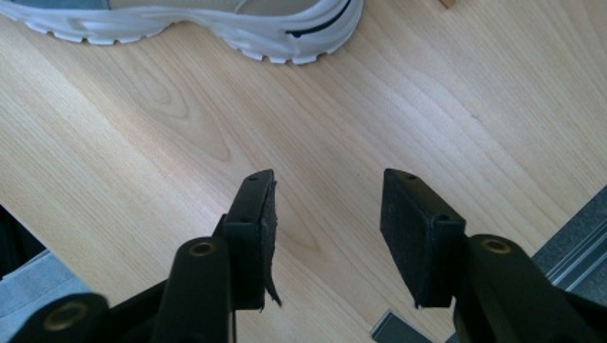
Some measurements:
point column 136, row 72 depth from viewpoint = 19 centimeters
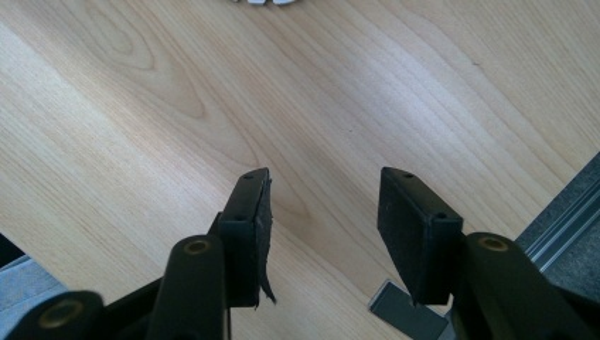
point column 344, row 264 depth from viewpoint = 18 centimeters
